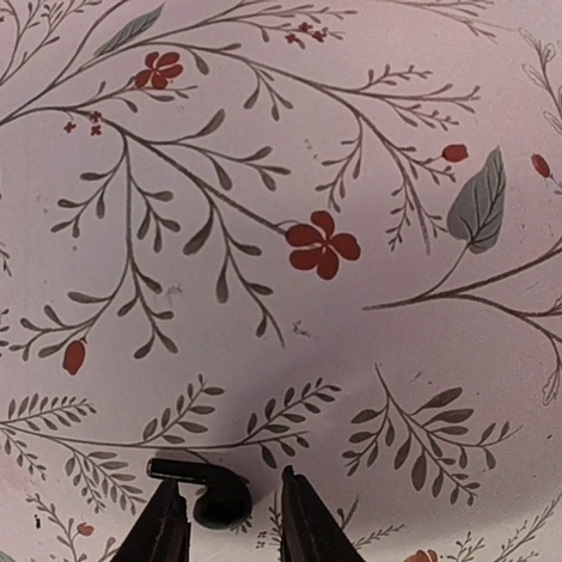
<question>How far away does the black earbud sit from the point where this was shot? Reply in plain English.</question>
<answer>In this image, the depth of the black earbud is roughly 0.104 m.</answer>
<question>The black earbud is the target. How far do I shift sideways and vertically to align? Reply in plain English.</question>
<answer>The sideways and vertical offset from the gripper's axis to the black earbud is 0.002 m left and 0.014 m down.</answer>
